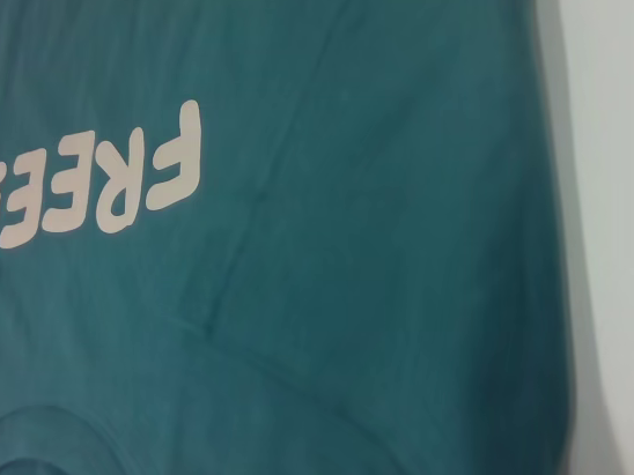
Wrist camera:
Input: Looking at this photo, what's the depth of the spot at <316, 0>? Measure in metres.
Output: around 0.287 metres
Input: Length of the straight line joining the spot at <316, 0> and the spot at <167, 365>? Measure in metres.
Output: around 0.161 metres
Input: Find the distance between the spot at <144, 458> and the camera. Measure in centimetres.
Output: around 28.0 centimetres
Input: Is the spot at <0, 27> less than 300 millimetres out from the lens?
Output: no
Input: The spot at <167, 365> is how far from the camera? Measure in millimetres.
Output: around 287 millimetres
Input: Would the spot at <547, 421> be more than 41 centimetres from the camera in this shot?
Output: no
